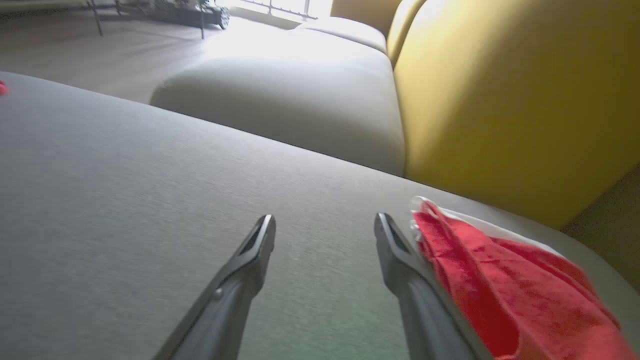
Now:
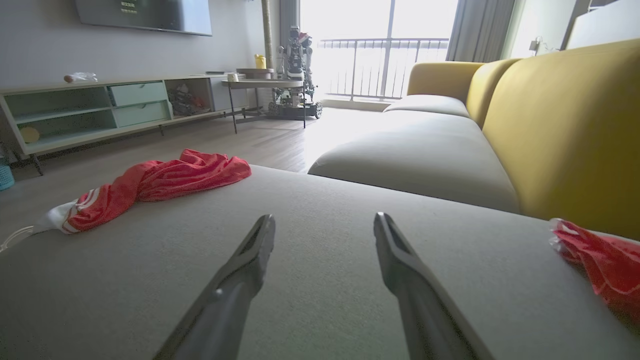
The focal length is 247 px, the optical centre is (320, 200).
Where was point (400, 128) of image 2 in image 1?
[300, 51]
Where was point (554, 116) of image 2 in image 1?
[457, 56]
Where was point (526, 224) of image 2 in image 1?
[396, 195]
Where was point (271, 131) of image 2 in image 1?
[155, 38]
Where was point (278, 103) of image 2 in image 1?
[169, 0]
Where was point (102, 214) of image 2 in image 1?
out of view
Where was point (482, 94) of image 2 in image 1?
[401, 27]
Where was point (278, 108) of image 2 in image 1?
[168, 7]
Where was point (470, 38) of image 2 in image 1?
out of view
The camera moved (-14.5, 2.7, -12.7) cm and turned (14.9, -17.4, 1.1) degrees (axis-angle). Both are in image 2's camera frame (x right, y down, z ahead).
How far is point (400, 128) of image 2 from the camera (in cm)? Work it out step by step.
Same point in image 1: (300, 51)
Lens distortion: small
With the camera's turn undone = (300, 51) rotated by (-14.9, 17.4, -1.1) degrees = (372, 126)
Shift in x = 372 − 400 = -28 px
Pixels from centre = 372 − 320 = 52 px
Depth = (focal length × move right − pixels from centre × move ahead) / shift = (247 × (-14.5) − 52 × (-12.7)) / (-28) = (-3581.5 − (-660.4)) / (-28) = -2921.1 / (-28) = 104.3 cm
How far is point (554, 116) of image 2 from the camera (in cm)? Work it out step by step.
Same point in image 1: (457, 56)
Lens distortion: too large to triangulate
Depth ≈ 55.2 cm
